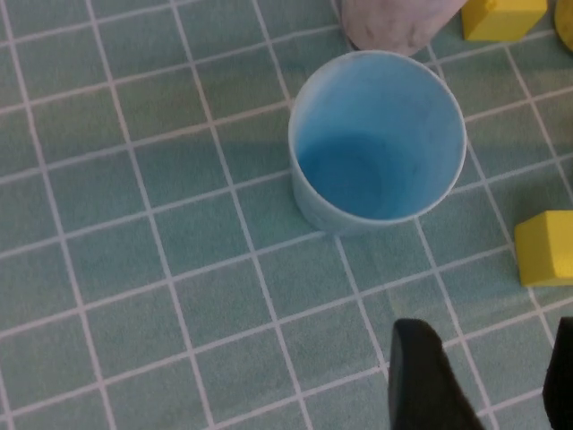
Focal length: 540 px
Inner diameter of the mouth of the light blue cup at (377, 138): 71 mm
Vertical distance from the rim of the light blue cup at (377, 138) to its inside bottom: 84 mm
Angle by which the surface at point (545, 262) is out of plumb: 0 degrees
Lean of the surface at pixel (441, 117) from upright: 9 degrees
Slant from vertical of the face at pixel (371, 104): 8 degrees
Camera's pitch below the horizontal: 76 degrees
